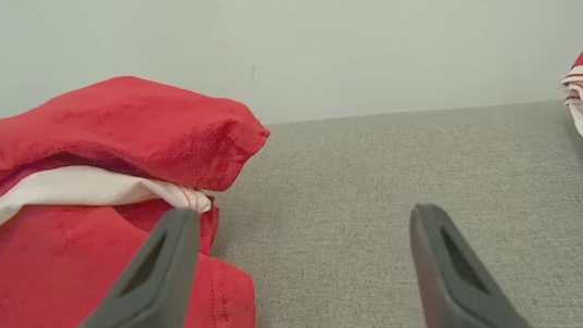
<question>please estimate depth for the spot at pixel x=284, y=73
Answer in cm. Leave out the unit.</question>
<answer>67.2</answer>
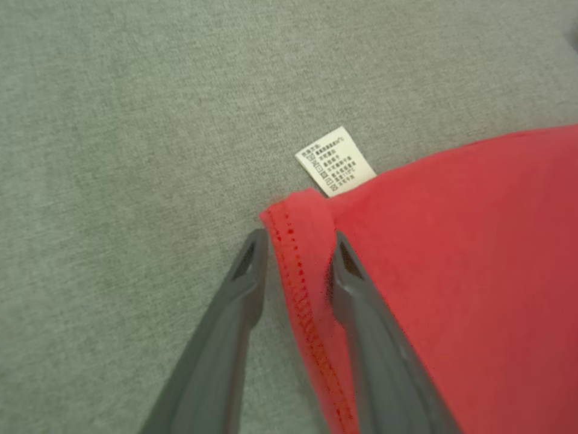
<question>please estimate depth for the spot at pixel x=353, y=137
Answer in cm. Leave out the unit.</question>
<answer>13.1</answer>
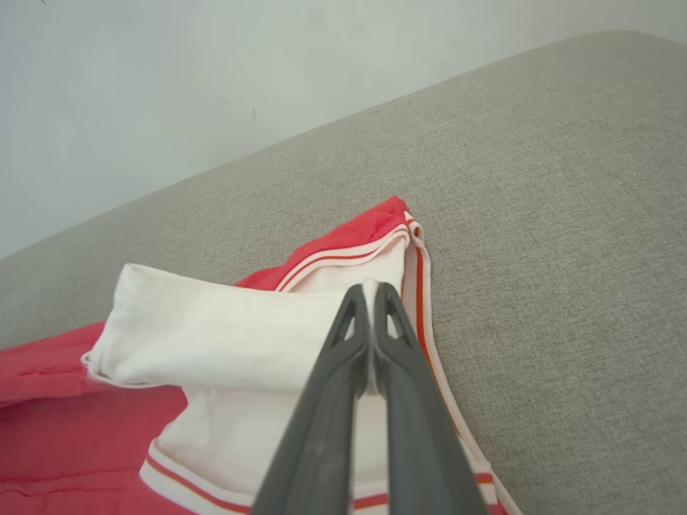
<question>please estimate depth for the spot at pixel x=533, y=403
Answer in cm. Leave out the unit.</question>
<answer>13.1</answer>
